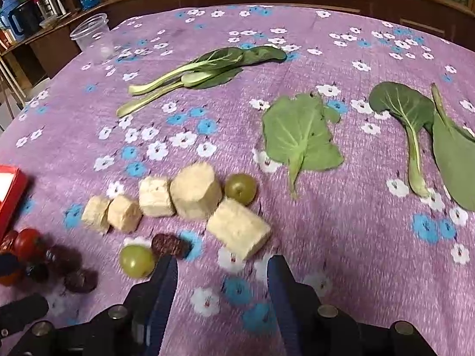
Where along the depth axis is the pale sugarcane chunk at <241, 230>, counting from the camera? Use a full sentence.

The pale sugarcane chunk at <241, 230> lies at roughly 0.164 m from the camera.

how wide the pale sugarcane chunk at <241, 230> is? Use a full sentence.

Edge to edge, the pale sugarcane chunk at <241, 230> spans 0.038 m.

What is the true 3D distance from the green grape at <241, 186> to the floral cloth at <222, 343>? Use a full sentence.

Measured in 3D, the distance from the green grape at <241, 186> to the floral cloth at <222, 343> is 0.106 m.

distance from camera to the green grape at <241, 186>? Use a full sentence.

From the viewpoint of this photo, the green grape at <241, 186> is 0.186 m away.

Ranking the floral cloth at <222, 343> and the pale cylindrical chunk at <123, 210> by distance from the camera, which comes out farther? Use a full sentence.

Out of the floral cloth at <222, 343> and the pale cylindrical chunk at <123, 210>, the one further from the camera is the pale cylindrical chunk.

